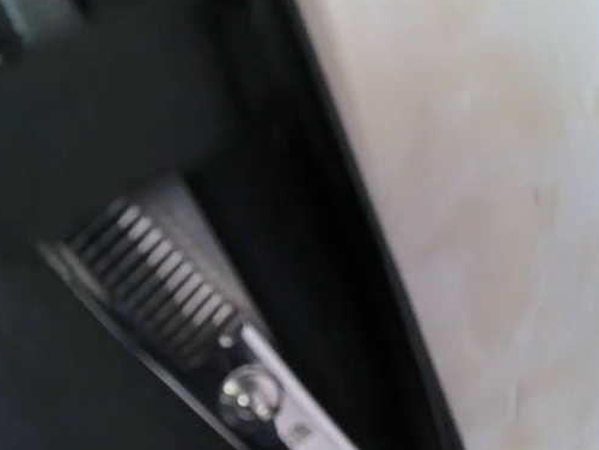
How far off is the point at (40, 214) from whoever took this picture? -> Approx. 0.068 m.
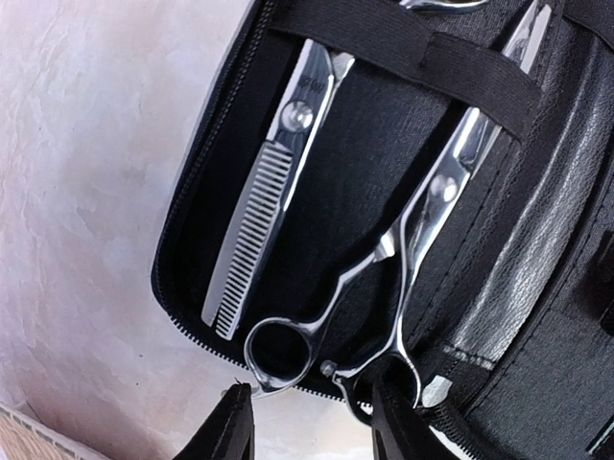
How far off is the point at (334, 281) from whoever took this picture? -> Approx. 0.100 m.
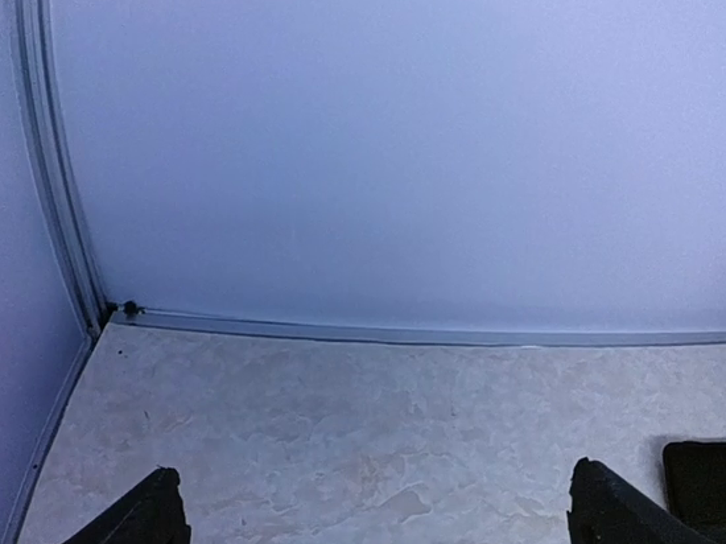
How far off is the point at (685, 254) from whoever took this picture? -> Approx. 0.497 m.
